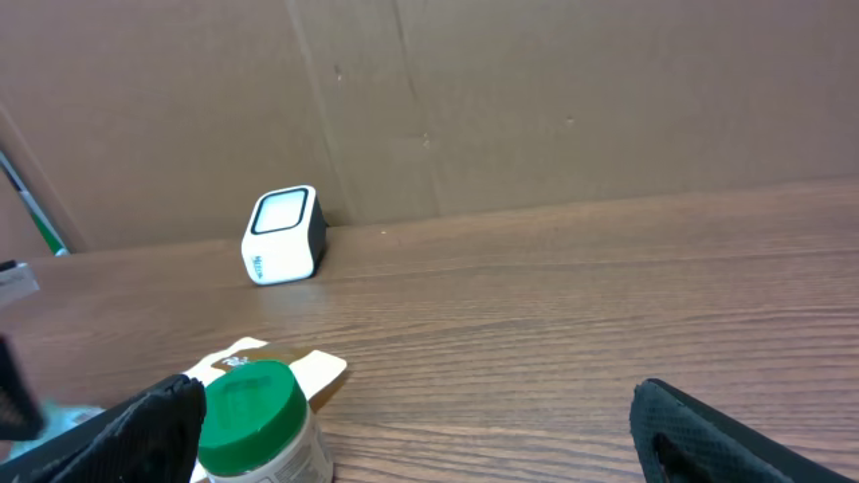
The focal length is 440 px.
If the photo were read like a map with north at the top, which of the jar or the white barcode scanner would be further south? Answer: The jar.
If the rule is 'grab the jar unless it is farther from the camera than the white barcode scanner', should the jar be grabbed? Answer: Yes.
